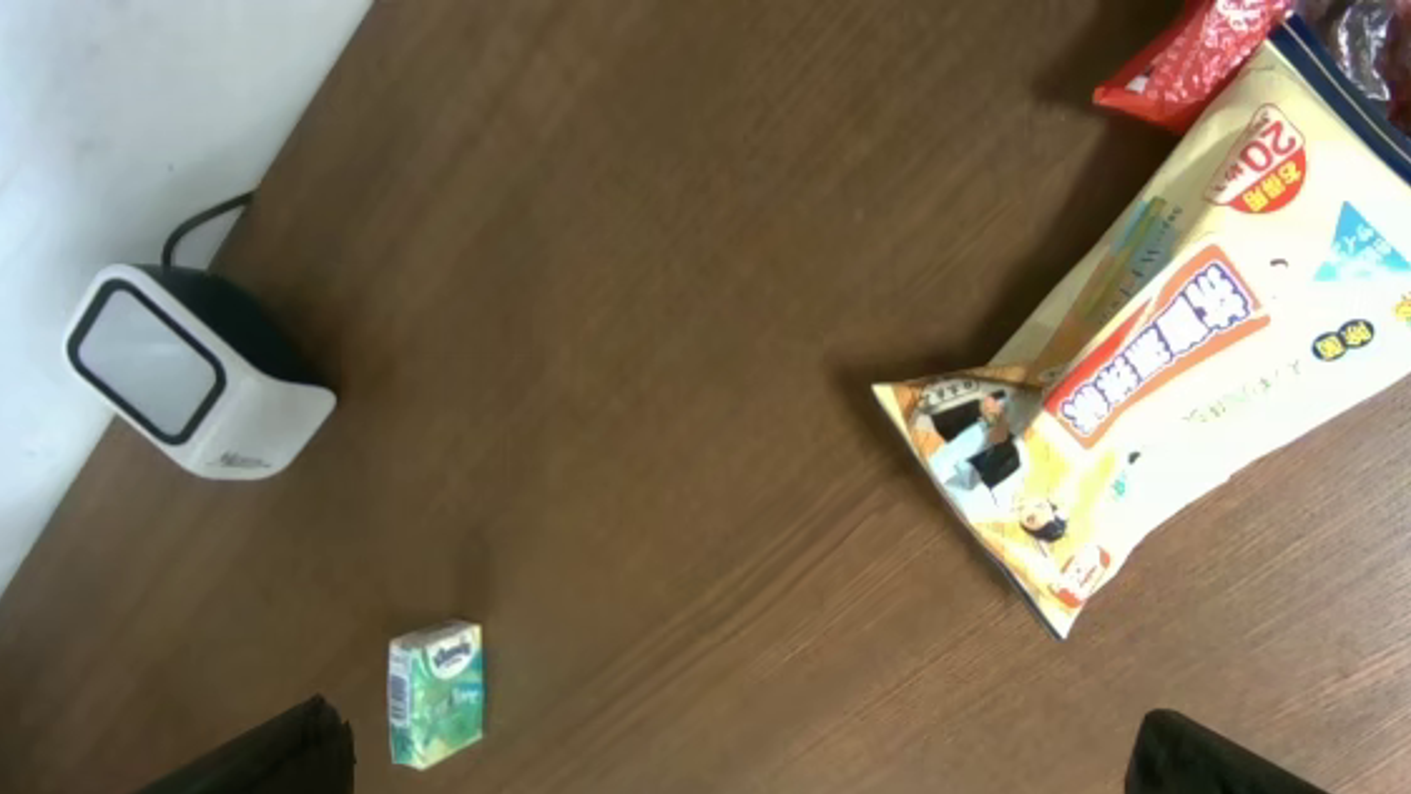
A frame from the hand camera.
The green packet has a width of fifty-nine millimetres.
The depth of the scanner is four hundred seventy-one millimetres.
